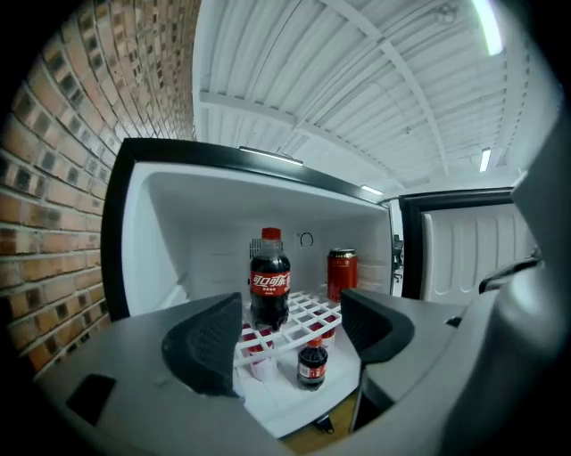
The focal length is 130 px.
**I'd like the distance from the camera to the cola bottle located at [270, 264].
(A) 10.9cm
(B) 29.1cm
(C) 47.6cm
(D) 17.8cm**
D

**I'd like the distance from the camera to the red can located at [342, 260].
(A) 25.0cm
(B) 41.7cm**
A

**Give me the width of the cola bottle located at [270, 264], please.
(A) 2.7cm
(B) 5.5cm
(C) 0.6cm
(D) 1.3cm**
B

